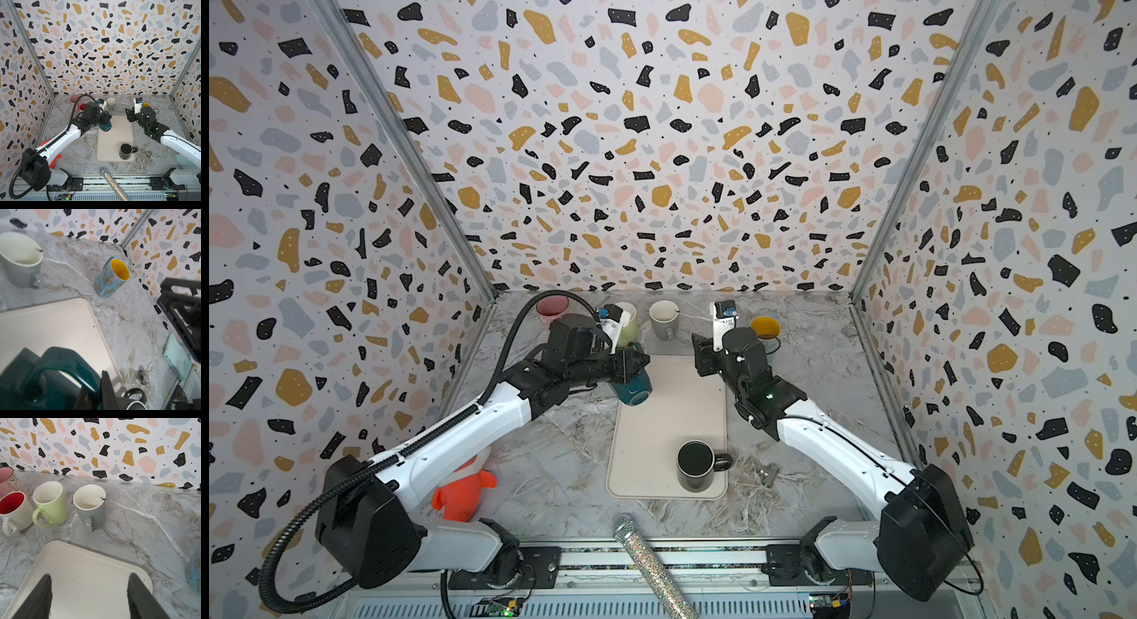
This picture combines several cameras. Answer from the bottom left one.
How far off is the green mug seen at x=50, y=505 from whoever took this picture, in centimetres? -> 38.1
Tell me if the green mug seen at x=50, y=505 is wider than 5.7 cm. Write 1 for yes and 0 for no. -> 1
